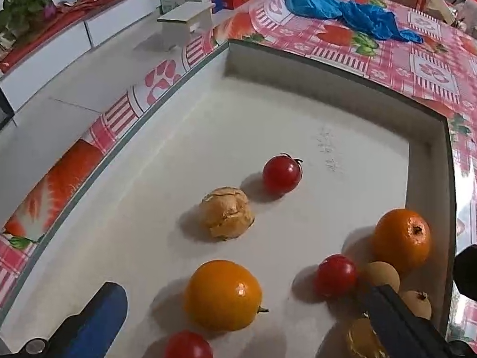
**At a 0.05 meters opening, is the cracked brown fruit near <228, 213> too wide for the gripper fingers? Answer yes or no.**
no

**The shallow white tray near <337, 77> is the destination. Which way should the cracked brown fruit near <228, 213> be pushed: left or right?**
right

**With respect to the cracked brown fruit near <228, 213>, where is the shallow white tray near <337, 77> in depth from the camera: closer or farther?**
farther

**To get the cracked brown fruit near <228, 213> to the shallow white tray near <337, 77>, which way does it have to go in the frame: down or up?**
up

